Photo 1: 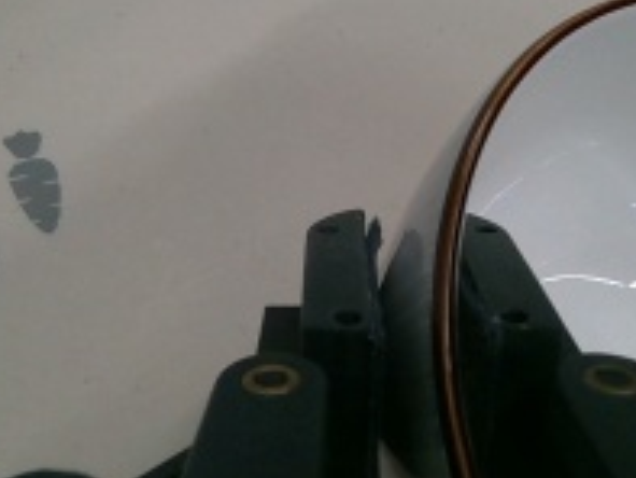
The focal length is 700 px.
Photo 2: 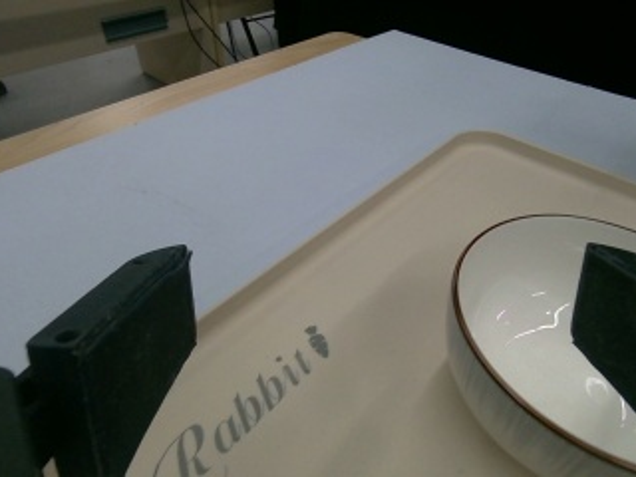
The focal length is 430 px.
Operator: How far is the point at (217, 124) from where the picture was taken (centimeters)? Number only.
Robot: 38.9
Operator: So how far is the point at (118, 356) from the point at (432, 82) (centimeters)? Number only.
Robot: 47.7
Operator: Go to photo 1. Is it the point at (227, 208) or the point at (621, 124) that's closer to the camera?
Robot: point at (621, 124)
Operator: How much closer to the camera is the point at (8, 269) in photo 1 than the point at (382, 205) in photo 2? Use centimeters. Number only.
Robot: 17.6
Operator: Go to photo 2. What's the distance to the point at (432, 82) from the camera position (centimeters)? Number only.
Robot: 47.3
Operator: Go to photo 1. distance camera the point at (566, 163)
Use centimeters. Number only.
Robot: 11.5
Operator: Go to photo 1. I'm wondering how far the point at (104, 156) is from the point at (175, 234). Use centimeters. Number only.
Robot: 2.0
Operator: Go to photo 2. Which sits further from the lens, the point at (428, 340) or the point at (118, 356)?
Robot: point at (428, 340)
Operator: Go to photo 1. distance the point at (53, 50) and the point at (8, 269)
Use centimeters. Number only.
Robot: 4.4
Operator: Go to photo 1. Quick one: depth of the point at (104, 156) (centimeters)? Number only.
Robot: 13.2
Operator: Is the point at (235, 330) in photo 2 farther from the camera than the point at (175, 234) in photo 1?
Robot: Yes
